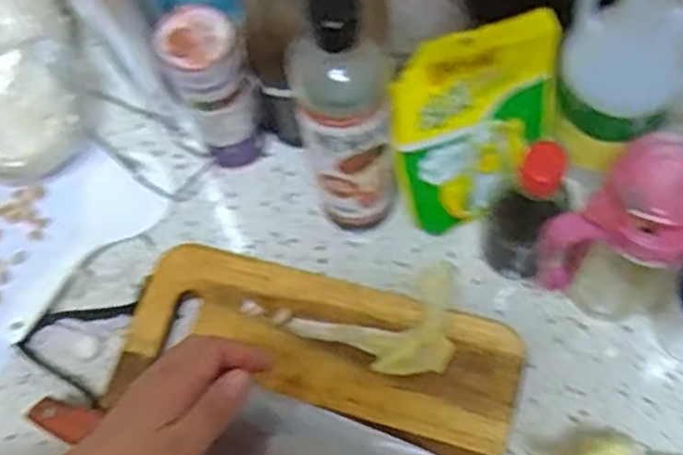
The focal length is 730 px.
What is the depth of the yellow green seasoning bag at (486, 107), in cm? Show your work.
Edges: (552, 10), (426, 232)
Actual size ~ 19.4 cm
Size in the image = sqrt((552 - 426)**2 + (232 - 10)**2) = 255 px
Depth = focal length * actual size / size in the image = 730 * 19.4 / 255 = 55.5 cm
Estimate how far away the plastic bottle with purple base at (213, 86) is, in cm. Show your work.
Edges: (182, 5), (242, 165)
Actual size ~ 13.3 cm
Size in the image = sqrt((242 - 182)**2 + (165 - 5)**2) = 171 px
Depth = focal length * actual size / size in the image = 730 * 13.3 / 171 = 56.8 cm
